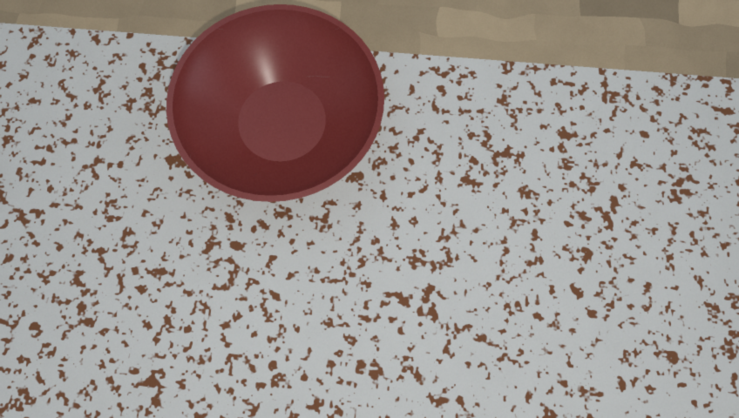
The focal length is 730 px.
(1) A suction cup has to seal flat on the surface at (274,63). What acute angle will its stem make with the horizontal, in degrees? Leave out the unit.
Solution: 53
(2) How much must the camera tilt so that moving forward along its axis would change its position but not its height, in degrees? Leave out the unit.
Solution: 72
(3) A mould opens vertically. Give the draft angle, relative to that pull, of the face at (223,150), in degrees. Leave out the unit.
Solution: 52
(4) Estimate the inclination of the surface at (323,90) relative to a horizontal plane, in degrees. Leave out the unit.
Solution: 35
